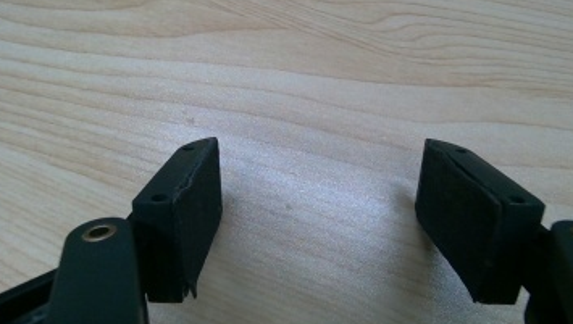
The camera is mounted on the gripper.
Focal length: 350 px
what depth is the spot at pixel [355, 70] at
(in cm)
Answer:
13.2 centimetres
Estimate the true distance between the spot at pixel [355, 70] and the spot at pixel [152, 153]. (in cm)
Answer:
7.9 centimetres
Report the point-to-point distance between the spot at pixel [368, 145] and the spot at pixel [281, 86]. (in cm)
Answer:
3.9 centimetres
I want to know how far the spot at pixel [564, 23] is from the spot at pixel [46, 174]. (in cm)
Answer:
20.7 centimetres
Work out how far the spot at pixel [46, 174] is from the camera's viewpoint. (in cm)
Answer:
11.3 centimetres
